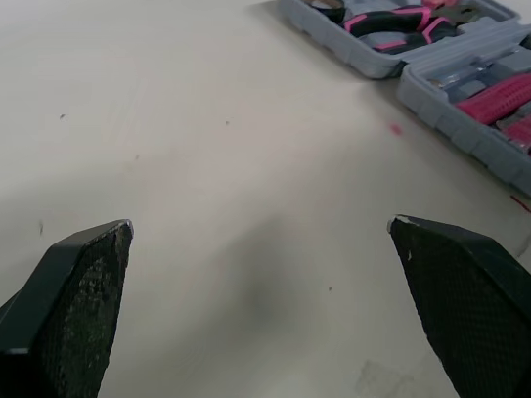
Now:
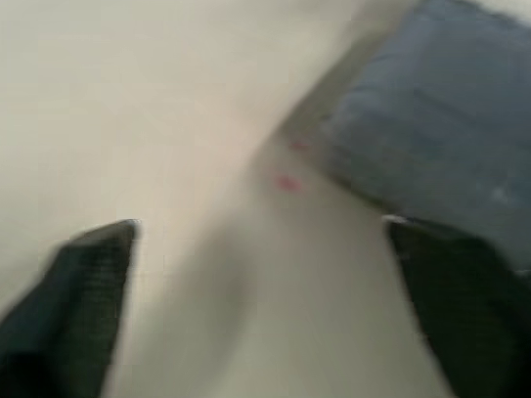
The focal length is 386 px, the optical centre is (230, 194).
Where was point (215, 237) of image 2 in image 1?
[330, 142]
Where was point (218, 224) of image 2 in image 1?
[334, 136]
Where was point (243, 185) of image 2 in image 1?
[360, 119]
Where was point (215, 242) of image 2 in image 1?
[329, 145]
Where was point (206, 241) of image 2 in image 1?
[323, 142]
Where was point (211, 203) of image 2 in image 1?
[332, 123]
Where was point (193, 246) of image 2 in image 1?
[312, 142]
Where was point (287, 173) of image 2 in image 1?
[399, 120]
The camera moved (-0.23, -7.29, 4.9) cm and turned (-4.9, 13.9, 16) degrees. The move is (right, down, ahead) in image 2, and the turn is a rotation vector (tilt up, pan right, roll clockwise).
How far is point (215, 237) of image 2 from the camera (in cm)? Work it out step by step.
Same point in image 1: (330, 142)
Lens distortion: small
Corrected for the turn = (330, 142) rotated by (4.9, -13.9, -16) degrees = (214, 98)
Parallax in y = 98 − 237 = -139 px
Pixels from centre = 98 − 194 = -96 px
Depth = (focal length × move down − pixels from centre × move ahead) / parallax = (386 × (-7.29) − (-96) × 4.9) / (-139) = (-2813.94 − (-470.4)) / (-139) = -2343.54 / (-139) = 16.9 cm
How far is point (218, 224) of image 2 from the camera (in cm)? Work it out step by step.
Same point in image 1: (334, 136)
Lens distortion: small
Corrected for the turn = (334, 136) rotated by (4.9, -13.9, -16) degrees = (216, 91)
Parallax in y = 91 − 224 = -133 px
Pixels from centre = 91 − 194 = -103 px
Depth = (focal length × move down − pixels from centre × move ahead) / parallax = (386 × (-7.29) − (-103) × 4.9) / (-133) = (-2813.94 − (-504.7)) / (-133) = -2309.24 / (-133) = 17.4 cm
